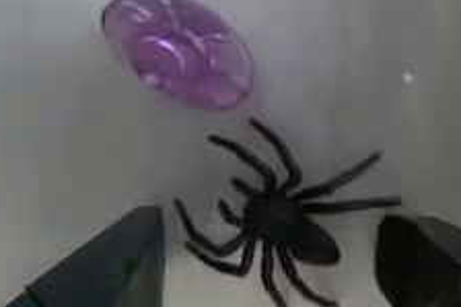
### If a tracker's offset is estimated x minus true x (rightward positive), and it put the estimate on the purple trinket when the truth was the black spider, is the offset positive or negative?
negative

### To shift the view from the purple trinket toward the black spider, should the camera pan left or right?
right

